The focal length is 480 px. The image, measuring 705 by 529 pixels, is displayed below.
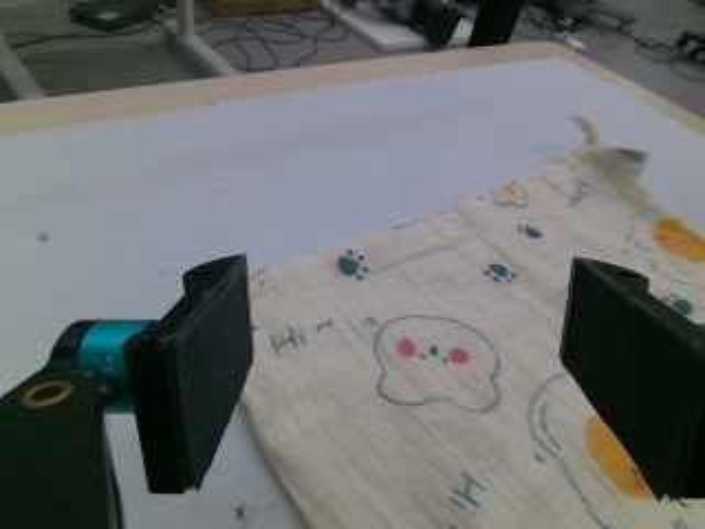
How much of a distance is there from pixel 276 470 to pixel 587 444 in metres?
0.123

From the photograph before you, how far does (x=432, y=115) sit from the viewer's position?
14.45 inches

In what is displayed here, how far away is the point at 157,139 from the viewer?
0.288 m

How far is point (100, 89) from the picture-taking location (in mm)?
1523

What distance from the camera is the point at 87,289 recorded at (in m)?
0.204

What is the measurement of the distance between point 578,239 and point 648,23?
3.839 meters

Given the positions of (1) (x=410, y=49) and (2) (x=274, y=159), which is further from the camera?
(1) (x=410, y=49)

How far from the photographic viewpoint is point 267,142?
1.003 feet

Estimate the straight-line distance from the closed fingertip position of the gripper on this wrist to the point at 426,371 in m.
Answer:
0.098

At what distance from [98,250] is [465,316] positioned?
174 millimetres

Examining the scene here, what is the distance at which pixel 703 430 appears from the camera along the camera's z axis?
65mm

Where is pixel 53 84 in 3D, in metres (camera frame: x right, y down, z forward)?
(-0.934, -0.562, 1.504)

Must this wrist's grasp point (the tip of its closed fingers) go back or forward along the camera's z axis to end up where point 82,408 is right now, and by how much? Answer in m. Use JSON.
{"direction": "back", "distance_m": 0.052}

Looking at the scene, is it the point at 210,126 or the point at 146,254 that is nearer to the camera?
the point at 146,254

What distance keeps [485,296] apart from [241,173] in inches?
6.04

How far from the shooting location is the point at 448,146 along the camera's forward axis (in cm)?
33.8

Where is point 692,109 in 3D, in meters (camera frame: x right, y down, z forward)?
(1.620, -0.739, 2.227)

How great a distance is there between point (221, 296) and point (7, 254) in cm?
18.0

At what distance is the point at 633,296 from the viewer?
0.081m

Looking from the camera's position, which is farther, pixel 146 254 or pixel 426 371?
pixel 146 254

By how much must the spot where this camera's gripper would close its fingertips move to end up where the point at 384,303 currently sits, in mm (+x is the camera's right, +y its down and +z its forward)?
(3, 11, 112)

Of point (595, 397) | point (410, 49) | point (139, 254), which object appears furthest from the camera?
point (410, 49)

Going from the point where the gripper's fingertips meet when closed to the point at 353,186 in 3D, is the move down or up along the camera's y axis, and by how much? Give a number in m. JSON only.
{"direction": "up", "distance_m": 0.054}

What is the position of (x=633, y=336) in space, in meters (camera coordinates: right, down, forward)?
(0.048, 0.012, 0.080)

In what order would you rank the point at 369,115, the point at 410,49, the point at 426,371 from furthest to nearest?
the point at 410,49 > the point at 369,115 > the point at 426,371

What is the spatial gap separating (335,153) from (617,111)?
0.978 feet

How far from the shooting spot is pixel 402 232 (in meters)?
0.264
